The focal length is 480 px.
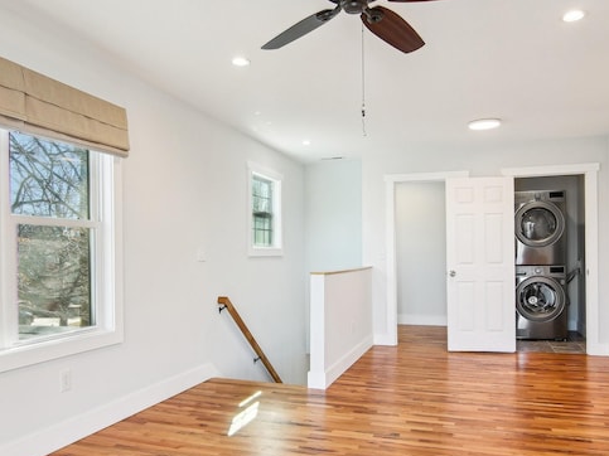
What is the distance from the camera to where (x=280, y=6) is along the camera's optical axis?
2.55 m

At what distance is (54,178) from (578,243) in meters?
6.44

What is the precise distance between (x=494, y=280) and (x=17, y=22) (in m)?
5.08

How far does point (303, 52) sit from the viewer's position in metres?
3.08

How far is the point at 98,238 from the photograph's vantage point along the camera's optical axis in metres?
3.25

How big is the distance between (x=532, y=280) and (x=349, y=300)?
2670 millimetres

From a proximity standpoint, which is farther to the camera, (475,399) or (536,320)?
(536,320)

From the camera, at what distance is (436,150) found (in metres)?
5.94

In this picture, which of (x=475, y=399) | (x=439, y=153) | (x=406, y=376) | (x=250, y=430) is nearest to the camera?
(x=250, y=430)

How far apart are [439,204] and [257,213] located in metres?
3.33

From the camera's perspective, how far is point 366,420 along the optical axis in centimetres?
322

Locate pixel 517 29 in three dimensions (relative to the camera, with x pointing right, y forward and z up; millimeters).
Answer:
(1210, 2792, 1126)

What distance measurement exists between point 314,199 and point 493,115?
116 inches

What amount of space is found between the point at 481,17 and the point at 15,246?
9.23 feet

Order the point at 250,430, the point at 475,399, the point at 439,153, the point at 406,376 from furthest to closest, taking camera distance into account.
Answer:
1. the point at 439,153
2. the point at 406,376
3. the point at 475,399
4. the point at 250,430

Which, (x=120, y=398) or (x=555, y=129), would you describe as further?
(x=555, y=129)

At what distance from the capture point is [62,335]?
9.59ft

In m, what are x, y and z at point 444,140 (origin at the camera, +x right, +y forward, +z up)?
(1.59, 5.54, 0.99)

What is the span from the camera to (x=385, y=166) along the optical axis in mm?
6106

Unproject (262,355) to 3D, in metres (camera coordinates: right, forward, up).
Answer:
(-0.44, 5.10, -1.36)

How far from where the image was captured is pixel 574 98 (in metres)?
4.04

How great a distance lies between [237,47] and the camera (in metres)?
3.03

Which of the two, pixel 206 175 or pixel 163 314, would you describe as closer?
pixel 163 314
